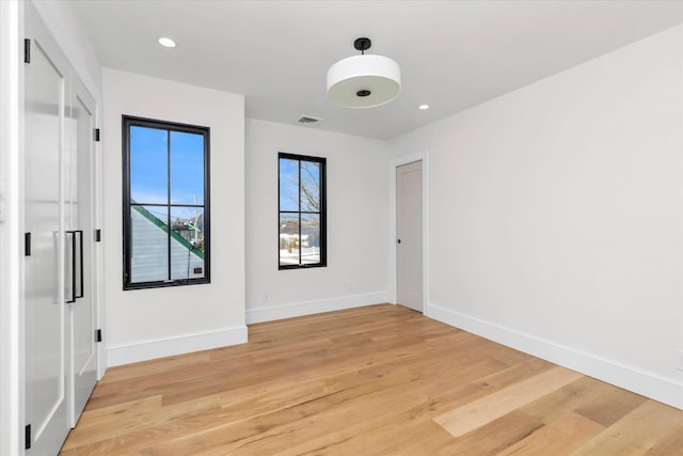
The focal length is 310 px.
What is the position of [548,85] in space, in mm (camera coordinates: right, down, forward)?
(2029, -1395, 3049)

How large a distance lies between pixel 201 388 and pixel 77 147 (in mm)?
1991

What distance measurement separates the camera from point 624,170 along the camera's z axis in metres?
2.54

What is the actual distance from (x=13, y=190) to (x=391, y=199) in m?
4.52

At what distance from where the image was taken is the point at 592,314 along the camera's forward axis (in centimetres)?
273

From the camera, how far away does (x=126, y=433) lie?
1.95 meters

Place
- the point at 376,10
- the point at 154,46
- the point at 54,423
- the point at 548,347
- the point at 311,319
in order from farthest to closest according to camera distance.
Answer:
the point at 311,319 > the point at 548,347 > the point at 154,46 > the point at 376,10 > the point at 54,423

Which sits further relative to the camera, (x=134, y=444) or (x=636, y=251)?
(x=636, y=251)

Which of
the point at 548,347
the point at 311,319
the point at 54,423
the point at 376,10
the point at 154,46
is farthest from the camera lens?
the point at 311,319

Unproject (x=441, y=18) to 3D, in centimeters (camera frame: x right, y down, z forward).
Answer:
(71, -149, 221)

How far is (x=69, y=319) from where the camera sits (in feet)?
6.35

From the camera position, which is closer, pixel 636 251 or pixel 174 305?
pixel 636 251

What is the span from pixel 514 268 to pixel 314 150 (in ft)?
10.2

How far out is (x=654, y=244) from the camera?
2371mm

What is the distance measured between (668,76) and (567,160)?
0.84 metres

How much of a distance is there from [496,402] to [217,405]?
6.73 feet

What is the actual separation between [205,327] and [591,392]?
138 inches

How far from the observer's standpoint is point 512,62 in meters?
2.79

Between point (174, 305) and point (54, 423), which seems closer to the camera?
point (54, 423)

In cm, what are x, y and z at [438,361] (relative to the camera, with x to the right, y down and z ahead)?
(93, 129, 299)

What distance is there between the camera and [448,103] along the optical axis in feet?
12.1

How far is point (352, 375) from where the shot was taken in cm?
272

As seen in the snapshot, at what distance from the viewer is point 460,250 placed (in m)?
4.00
